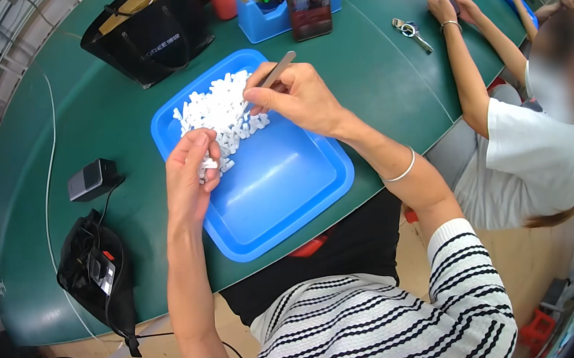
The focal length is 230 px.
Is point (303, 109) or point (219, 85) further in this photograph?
point (219, 85)

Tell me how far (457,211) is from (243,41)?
0.48m

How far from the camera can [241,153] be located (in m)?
0.34

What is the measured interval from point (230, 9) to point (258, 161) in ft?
1.00

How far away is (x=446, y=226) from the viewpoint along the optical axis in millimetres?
251

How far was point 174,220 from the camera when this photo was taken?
0.26m

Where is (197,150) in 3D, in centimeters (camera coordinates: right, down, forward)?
(-10.9, -3.3, 25.6)

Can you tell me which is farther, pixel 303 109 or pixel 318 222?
pixel 318 222

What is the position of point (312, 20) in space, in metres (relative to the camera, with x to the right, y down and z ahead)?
(0.046, -0.272, 0.316)

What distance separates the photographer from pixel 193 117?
33.4 cm

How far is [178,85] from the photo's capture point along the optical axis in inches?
14.24

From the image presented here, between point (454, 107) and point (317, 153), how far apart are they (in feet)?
0.99

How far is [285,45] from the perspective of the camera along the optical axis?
35.7cm

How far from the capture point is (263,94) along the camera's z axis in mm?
230

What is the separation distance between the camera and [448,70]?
34.0cm

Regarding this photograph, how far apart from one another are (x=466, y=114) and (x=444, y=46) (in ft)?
0.56

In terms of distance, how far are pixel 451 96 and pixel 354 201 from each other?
0.30 metres

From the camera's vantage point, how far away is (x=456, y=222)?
0.25 metres

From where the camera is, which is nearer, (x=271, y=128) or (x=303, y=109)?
(x=303, y=109)

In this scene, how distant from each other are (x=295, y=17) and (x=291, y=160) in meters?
0.24

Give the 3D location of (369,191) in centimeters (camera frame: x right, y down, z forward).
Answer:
(12.8, 2.1, 33.1)
